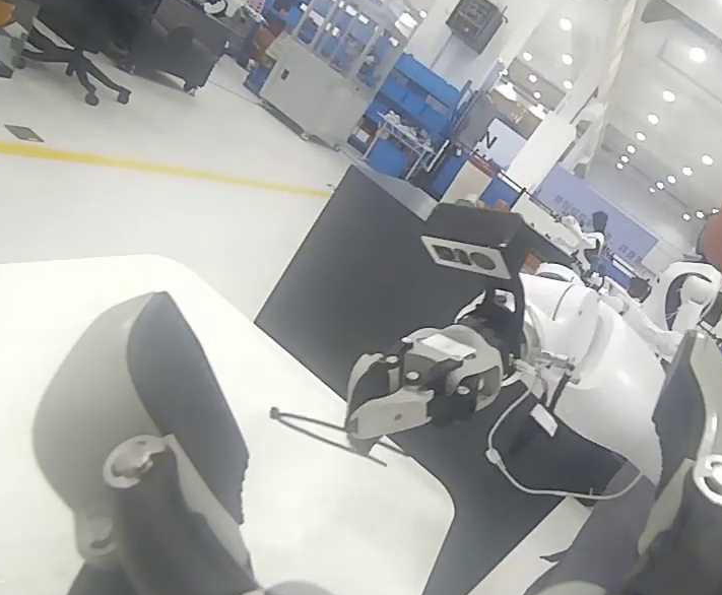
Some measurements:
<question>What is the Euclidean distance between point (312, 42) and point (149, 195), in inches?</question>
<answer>154.2 in</answer>
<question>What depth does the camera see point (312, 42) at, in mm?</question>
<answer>5624 mm</answer>
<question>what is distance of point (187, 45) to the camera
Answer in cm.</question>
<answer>407.4 cm</answer>
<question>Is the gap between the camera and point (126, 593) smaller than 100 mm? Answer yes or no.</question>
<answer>yes</answer>
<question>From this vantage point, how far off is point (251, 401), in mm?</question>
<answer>631 mm</answer>
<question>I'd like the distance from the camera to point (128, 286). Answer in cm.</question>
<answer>69.3 cm</answer>
